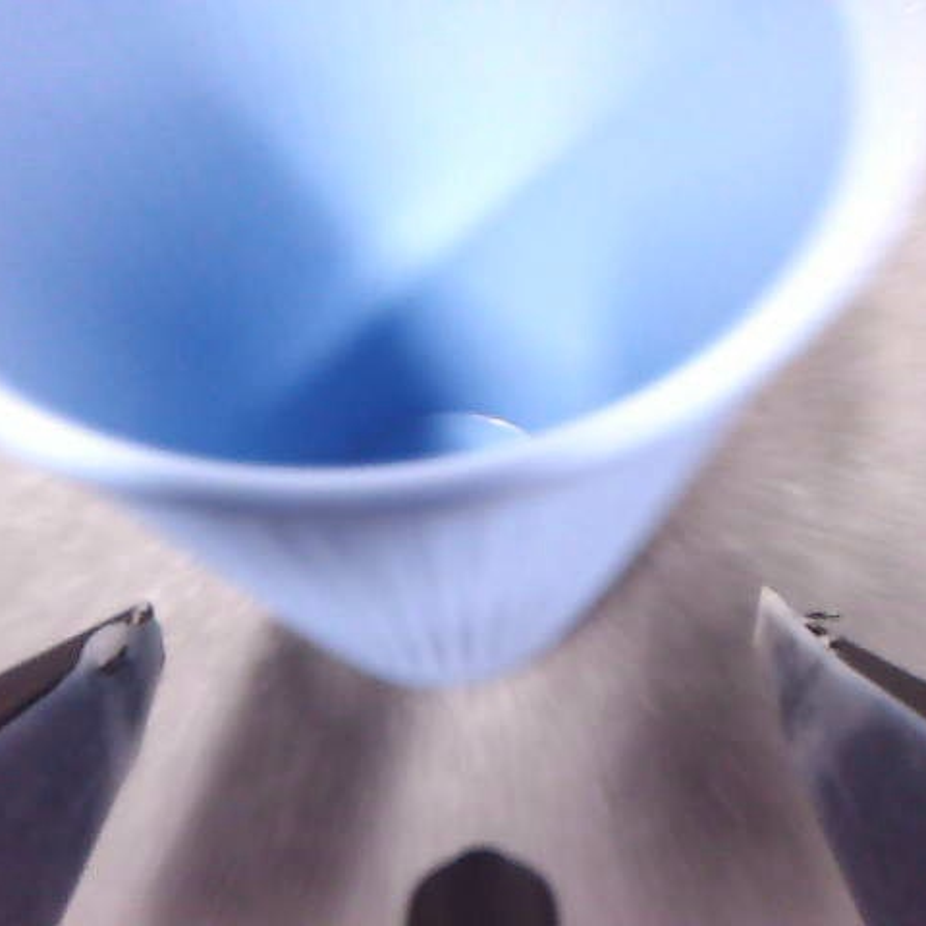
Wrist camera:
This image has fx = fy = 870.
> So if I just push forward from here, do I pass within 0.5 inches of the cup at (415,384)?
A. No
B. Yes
A.
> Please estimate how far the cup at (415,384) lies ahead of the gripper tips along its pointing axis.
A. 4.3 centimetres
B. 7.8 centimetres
A.
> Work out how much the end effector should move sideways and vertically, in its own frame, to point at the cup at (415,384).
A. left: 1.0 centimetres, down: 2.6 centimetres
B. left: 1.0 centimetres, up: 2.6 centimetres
B.
